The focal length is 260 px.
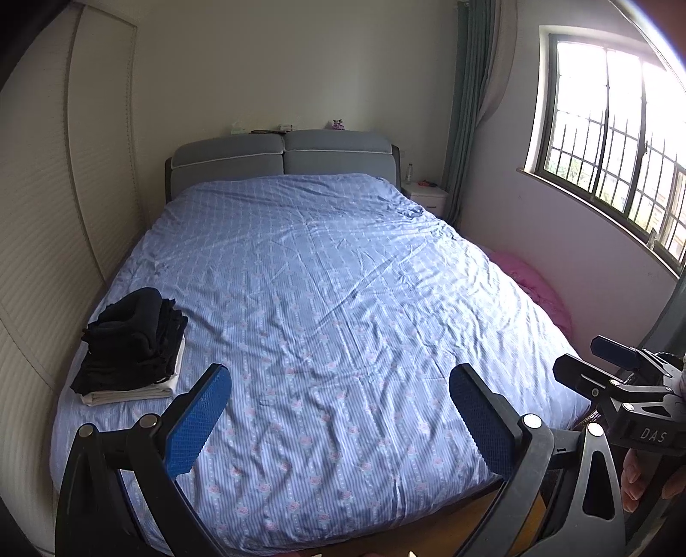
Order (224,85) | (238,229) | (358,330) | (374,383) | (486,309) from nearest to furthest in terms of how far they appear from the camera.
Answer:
1. (374,383)
2. (358,330)
3. (486,309)
4. (238,229)
5. (224,85)

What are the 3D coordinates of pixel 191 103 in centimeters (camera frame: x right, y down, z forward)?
(-121.8, -154.6, 151.3)

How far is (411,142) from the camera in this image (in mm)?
2175

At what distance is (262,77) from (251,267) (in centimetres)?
180.6

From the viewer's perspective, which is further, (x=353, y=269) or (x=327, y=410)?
(x=353, y=269)

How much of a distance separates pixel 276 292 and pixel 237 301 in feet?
0.420

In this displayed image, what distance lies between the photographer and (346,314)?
761 millimetres

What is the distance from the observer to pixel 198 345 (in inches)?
24.64

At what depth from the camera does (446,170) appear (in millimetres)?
2310

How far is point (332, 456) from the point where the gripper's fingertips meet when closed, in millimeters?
430

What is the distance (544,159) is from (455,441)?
2.105m

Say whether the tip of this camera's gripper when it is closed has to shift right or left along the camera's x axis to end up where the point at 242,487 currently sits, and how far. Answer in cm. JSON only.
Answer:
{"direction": "left", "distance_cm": 18.6}

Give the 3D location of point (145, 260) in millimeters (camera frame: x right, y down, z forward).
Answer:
(-875, -139, 954)

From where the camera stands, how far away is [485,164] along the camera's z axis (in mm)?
1836

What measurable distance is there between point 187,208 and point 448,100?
2.481m

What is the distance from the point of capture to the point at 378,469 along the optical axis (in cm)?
43.4

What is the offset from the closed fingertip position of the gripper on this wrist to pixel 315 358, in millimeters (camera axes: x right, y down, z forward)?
(-58, 131, 500)

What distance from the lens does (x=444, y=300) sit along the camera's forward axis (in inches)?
33.22

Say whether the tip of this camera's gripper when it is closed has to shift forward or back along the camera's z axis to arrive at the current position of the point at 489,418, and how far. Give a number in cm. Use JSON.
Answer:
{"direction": "back", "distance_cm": 5.5}

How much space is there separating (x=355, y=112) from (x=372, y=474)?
8.005ft

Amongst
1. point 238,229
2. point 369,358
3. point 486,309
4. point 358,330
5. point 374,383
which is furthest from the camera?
point 238,229

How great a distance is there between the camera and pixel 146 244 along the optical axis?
3.494ft

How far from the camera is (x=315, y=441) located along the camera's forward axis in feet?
1.546

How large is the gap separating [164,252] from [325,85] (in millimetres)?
1844

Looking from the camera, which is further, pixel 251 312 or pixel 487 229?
pixel 487 229

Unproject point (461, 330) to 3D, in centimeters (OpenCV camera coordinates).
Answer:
(37.1, 12.1, 73.4)

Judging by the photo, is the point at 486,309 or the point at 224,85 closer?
the point at 486,309
